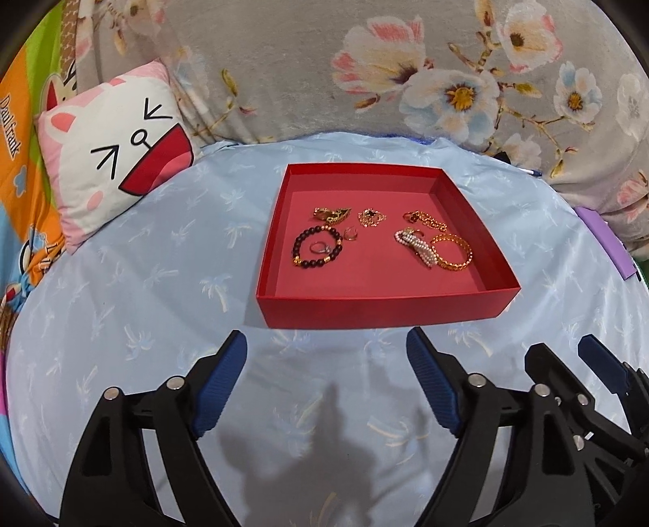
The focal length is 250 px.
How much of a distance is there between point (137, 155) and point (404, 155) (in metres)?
0.509

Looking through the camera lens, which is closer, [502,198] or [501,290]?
[501,290]

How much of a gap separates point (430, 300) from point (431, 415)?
9.7 cm

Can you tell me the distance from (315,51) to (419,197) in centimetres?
33.8

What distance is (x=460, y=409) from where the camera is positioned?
6.1 centimetres

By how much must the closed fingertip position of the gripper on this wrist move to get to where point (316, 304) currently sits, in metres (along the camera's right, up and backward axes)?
(-0.006, 0.004, -0.058)

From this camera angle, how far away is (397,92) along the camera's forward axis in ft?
1.308

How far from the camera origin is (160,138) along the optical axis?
1.224ft

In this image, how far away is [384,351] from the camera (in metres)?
0.204

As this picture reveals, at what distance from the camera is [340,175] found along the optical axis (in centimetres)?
36.1

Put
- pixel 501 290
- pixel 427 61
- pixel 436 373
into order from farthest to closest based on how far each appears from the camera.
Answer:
pixel 427 61, pixel 501 290, pixel 436 373

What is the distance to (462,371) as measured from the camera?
76 mm

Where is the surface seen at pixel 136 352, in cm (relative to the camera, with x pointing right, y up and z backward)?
(-19.3, -9.1, -19.0)

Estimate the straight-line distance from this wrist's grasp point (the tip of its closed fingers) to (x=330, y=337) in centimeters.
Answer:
9.0

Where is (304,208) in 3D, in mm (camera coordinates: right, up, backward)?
(-29, 77, -347)

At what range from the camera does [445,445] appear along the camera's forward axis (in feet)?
0.459

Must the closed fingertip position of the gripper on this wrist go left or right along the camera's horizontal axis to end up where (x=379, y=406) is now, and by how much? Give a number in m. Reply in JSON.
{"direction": "right", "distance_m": 0.044}

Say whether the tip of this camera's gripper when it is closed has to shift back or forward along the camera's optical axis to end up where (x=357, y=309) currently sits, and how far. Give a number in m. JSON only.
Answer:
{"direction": "forward", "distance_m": 0.063}

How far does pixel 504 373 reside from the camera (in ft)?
0.575

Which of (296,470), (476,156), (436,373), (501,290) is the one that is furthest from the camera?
(476,156)

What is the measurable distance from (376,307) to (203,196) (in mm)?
342

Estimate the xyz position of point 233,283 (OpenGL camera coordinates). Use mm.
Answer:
(-99, -22, -256)

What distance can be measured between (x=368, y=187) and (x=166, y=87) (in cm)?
52.5

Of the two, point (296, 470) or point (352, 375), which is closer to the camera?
point (296, 470)

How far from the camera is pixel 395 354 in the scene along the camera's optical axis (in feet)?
0.661

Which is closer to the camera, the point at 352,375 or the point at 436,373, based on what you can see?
the point at 436,373

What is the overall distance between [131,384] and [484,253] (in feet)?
1.320
